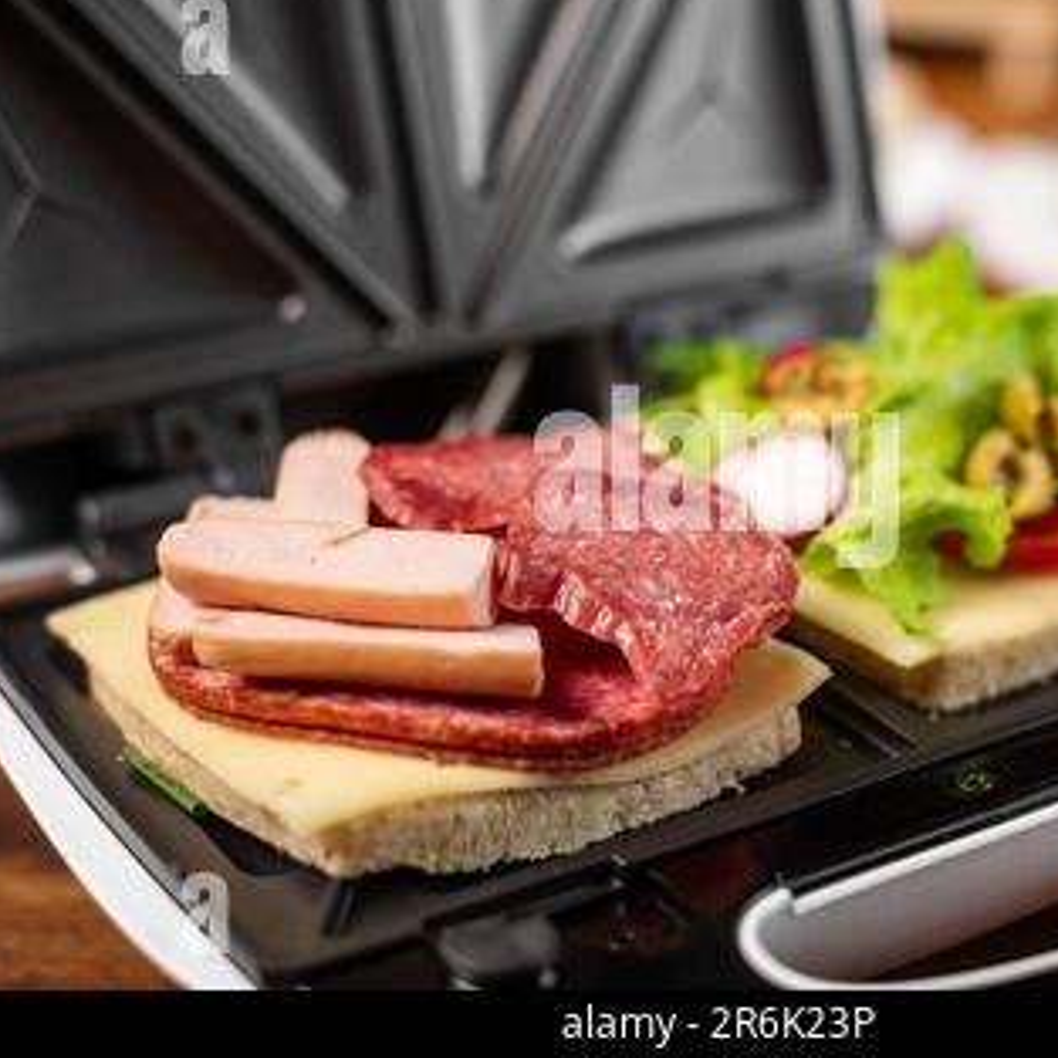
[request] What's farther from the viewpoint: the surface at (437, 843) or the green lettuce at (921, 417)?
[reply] the green lettuce at (921, 417)
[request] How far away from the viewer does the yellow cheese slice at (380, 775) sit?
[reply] approximately 53.4 cm
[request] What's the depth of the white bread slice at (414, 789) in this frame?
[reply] approximately 53.0 cm
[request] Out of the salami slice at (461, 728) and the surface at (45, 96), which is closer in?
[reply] the salami slice at (461, 728)
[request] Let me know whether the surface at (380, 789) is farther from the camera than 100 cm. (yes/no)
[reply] no
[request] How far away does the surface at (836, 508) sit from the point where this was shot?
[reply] approximately 62.4 cm
